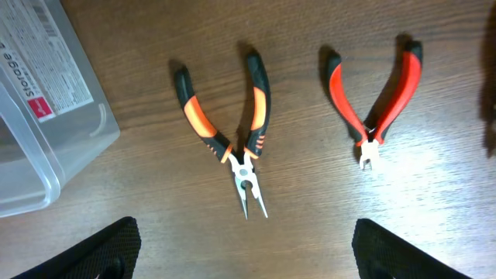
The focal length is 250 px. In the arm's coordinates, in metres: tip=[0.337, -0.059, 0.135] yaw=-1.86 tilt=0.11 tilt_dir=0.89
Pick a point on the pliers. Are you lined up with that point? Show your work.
Pliers: pixel (219, 144)
Where the gripper would land: (262, 122)
Error right in the picture ≈ -0.038 m
Error up in the picture ≈ -0.023 m
Picture right, in the arm's axes = (cos(yaw), sin(yaw)) = (cos(-1.86), sin(-1.86)) = (-0.285, -0.958)
Picture up, in the arm's axes = (-sin(yaw), cos(yaw)) = (0.958, -0.285)
Move = error right * picture right + error up * picture up = -0.038 * (-0.285, -0.958) + (-0.023) * (0.958, -0.285) = (-0.011, 0.043) m
Goal = tip + move = (0.337, -0.059) + (-0.011, 0.043) = (0.326, -0.016) m
Length of the move = sqrt((-0.011)^2 + 0.043^2) = 0.044 m
Lined up (within 0.02 m)? 0.044 >= 0.02, so no
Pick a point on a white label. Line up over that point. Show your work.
White label: pixel (32, 39)
Where the gripper would land: (262, 122)
Error right in the picture ≈ -0.159 m
Error up in the picture ≈ 0.067 m
Picture right, in the arm's axes = (cos(yaw), sin(yaw)) = (cos(-1.86), sin(-1.86)) = (-0.285, -0.958)
Picture up, in the arm's axes = (-sin(yaw), cos(yaw)) = (0.958, -0.285)
Move = error right * picture right + error up * picture up = -0.159 * (-0.285, -0.958) + 0.067 * (0.958, -0.285) = (0.110, 0.133) m
Goal = tip + move = (0.337, -0.059) + (0.110, 0.133) = (0.447, 0.074) m
Length of the move = sqrt(0.110^2 + 0.133^2) = 0.173 m
Lined up before moving (within 0.02 m)? 0.173 >= 0.02, so no
